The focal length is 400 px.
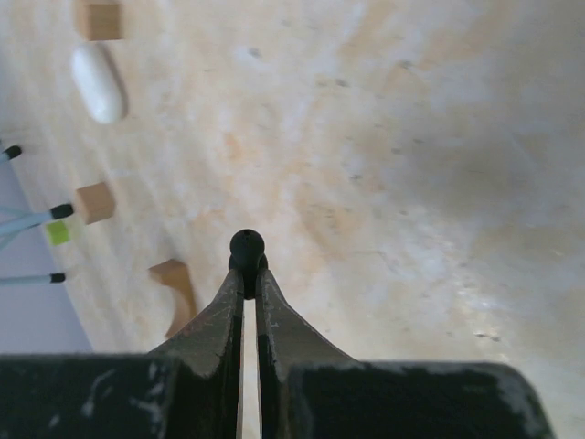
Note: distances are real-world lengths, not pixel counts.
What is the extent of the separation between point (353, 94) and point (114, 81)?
0.229m

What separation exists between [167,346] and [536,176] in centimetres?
12.2

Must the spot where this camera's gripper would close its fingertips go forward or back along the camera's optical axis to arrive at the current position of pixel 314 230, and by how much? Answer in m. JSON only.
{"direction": "forward", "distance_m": 0.060}

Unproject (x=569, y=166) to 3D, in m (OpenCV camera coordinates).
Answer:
(0.083, -0.016, 0.124)

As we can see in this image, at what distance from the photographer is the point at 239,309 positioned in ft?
0.338

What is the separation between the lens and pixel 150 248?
37.2 cm

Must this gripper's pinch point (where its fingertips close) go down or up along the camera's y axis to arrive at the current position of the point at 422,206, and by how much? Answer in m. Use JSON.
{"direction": "up", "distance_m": 0.027}

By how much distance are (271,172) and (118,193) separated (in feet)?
0.780

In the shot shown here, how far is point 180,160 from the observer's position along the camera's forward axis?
28.3 centimetres

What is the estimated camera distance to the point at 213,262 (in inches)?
11.55

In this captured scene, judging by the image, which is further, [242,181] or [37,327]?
[37,327]

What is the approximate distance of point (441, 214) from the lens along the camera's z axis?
6.17 inches

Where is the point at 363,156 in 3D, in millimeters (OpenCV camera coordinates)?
(30, -27, 173)

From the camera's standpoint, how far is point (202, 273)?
1.023 ft

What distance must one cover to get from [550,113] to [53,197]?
0.651 m

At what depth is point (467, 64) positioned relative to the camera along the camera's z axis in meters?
0.134

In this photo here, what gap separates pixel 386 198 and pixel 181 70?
16.0 cm

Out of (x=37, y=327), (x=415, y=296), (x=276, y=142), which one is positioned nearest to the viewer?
(x=415, y=296)

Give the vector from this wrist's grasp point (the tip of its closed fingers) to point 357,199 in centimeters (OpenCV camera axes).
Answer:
(4.4, -3.0, 3.4)

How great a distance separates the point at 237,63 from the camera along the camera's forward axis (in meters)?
0.210

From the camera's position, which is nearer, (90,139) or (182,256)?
(182,256)

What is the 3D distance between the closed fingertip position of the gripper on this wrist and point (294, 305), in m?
0.097

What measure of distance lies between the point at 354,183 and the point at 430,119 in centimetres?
4.5

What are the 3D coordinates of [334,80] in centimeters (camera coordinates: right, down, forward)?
(1.8, -6.0, 17.2)

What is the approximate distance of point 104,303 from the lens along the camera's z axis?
559mm

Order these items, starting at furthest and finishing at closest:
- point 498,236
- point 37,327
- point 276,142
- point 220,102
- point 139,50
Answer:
point 37,327, point 139,50, point 220,102, point 276,142, point 498,236

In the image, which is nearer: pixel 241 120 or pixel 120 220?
pixel 241 120
